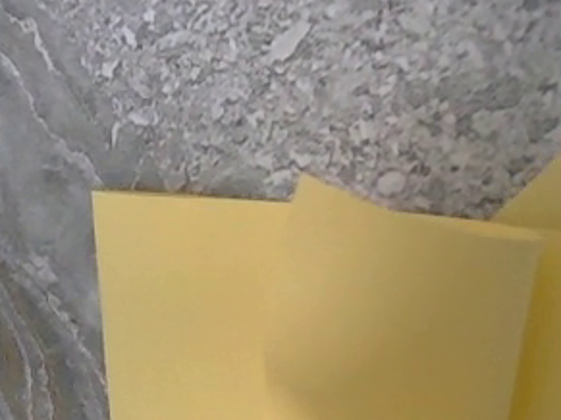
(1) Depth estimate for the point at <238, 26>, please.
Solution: Its depth is about 9.4 cm.
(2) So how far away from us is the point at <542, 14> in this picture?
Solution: Estimated at 7.2 cm.
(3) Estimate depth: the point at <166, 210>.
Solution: 10.3 cm from the camera.
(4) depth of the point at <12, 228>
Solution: I'd estimate 12.5 cm.
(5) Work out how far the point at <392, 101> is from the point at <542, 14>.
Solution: That's roughly 1.8 cm.
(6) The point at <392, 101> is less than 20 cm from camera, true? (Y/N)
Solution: Y
